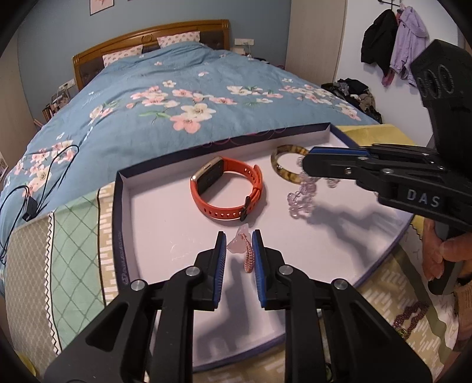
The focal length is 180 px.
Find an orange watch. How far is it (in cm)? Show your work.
Location: (212, 171)
Endpoints: (190, 180), (259, 197)
Size in the image = √((259 - 190)² + (197 - 180)²) = 71 px
Real size ≈ 6.4 cm
Distance from the camera = focal length · real size / size in the image = 180 · 6.4 / 71 = 16.2 cm
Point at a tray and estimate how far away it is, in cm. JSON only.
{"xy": [161, 230], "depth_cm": 15.2}
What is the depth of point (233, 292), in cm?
12.1
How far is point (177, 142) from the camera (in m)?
0.354
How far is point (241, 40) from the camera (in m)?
1.652
